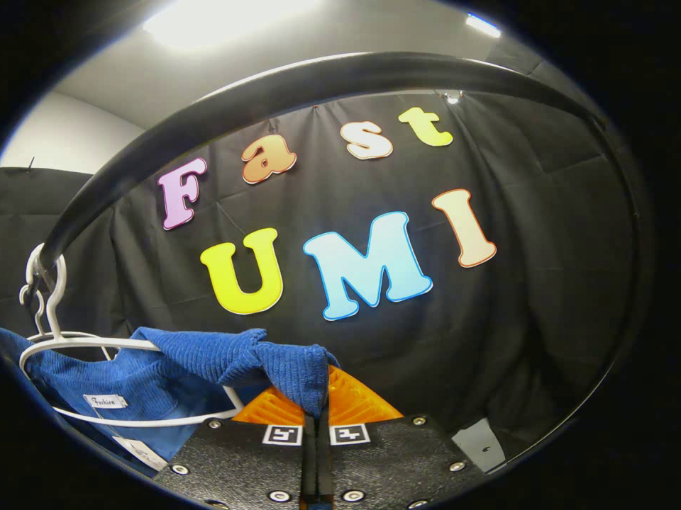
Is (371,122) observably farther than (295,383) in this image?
Yes

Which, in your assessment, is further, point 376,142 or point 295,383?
point 376,142

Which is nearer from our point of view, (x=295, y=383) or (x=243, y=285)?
(x=295, y=383)

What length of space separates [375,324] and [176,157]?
1326 mm

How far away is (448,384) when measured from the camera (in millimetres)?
684

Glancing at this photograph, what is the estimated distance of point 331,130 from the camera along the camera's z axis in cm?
89.2

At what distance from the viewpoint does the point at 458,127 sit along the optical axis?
83.5 cm

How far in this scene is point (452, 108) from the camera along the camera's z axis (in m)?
0.832

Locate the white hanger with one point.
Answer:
[73,343]

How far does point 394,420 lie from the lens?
63 millimetres

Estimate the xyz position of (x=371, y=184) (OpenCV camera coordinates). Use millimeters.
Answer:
(127, -315, 854)

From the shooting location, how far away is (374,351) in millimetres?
685

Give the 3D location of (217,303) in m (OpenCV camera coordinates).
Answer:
(-0.530, 0.240, 0.860)

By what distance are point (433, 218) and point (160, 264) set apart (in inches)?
48.30

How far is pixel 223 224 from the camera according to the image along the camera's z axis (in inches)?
34.88

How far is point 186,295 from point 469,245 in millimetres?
1209

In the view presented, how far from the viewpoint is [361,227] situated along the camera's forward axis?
0.839m

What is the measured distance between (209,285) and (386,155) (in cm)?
100.8
